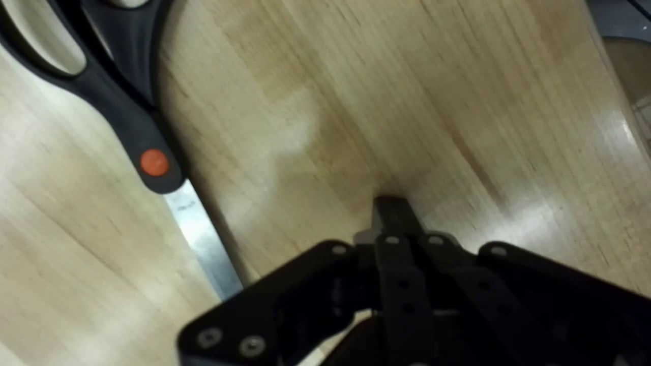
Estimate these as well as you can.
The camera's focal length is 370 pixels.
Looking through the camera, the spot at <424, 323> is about 8.1 centimetres away.
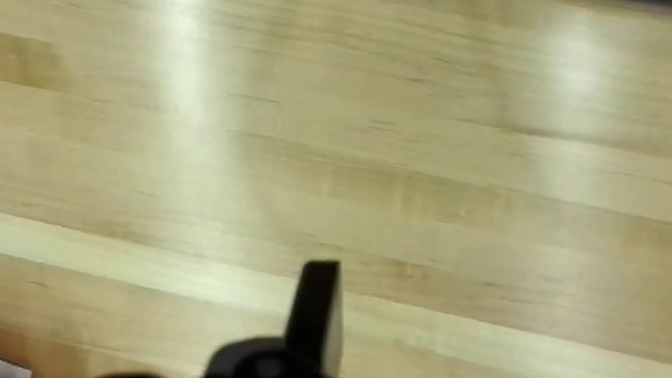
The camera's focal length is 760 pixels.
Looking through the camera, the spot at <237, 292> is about 43.2 centimetres away.
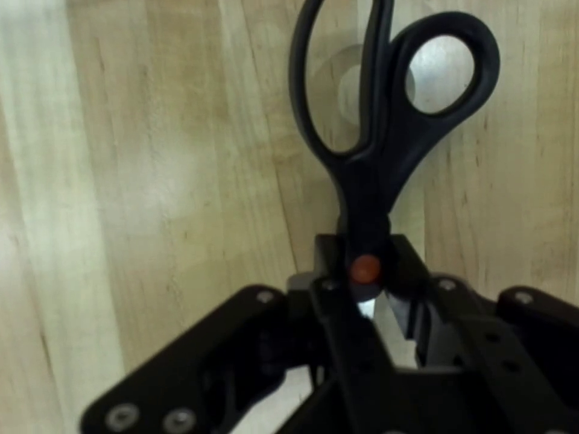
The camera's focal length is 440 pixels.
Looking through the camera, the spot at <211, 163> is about 17.3 centimetres away.
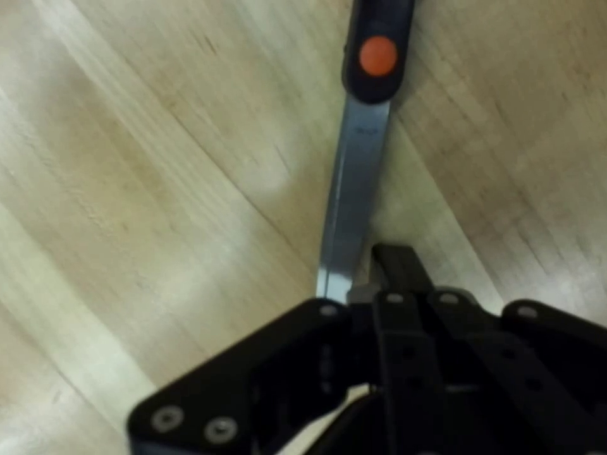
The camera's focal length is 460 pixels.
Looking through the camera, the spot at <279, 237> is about 16.8 centimetres away.
